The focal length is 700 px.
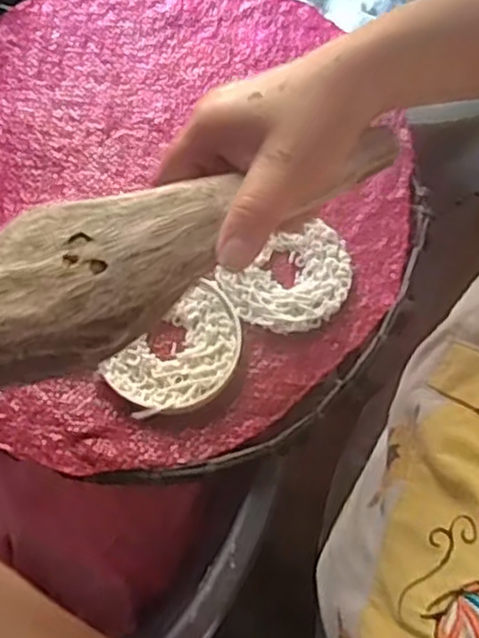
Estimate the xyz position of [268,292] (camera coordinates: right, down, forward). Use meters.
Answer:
(0.016, -0.018, 0.433)

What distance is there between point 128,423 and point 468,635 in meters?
0.211

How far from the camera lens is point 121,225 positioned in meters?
0.289

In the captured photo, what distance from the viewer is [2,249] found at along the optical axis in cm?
27.5

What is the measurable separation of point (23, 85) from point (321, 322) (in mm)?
271

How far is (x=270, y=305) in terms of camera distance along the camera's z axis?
1.409 ft

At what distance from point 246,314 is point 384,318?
81mm

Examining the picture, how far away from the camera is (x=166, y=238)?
0.951ft

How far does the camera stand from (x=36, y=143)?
0.472m

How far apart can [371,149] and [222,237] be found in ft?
0.294

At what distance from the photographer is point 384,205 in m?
0.450

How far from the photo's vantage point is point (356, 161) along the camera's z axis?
0.326 metres

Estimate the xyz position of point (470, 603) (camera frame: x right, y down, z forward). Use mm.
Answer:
(79, 98, 271)

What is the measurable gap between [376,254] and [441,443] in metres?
0.161

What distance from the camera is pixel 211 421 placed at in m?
0.414

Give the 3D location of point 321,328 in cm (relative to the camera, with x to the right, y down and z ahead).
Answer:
(4.7, 0.3, 43.1)

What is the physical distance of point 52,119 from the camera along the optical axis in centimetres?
47.7

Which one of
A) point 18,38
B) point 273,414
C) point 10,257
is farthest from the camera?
point 18,38

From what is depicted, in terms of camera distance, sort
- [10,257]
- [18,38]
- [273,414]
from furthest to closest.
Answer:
[18,38], [273,414], [10,257]

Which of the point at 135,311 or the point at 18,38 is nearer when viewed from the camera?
the point at 135,311

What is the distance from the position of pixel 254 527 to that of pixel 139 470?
70 mm

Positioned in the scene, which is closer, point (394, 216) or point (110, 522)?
point (394, 216)
